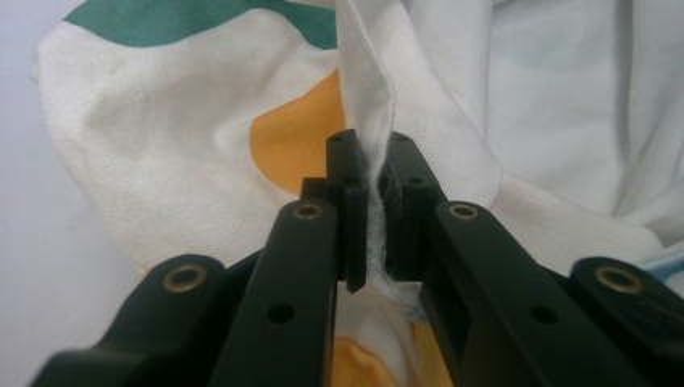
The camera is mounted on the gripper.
Seen from the camera, which is farther off, the point at column 158, row 50 or the point at column 667, row 160? Use a full sentence. Between the point at column 158, row 50 and the point at column 667, row 160, the more distant from the lens is the point at column 667, row 160.
I'd like the distance from the camera to the point at column 246, row 184. [cm] Use a full sentence. The depth of the point at column 246, row 184 is 12cm.
Find the distance between the point at column 312, row 60 and the camera. [cm] Use a full sentence. Along the camera's viewing axis, the point at column 312, row 60 is 16cm out.
Nearer to camera: the point at column 212, row 112, or the point at column 134, row 89? Use a full sentence. For the point at column 212, row 112 versus the point at column 134, row 89, closer to the camera is the point at column 134, row 89.
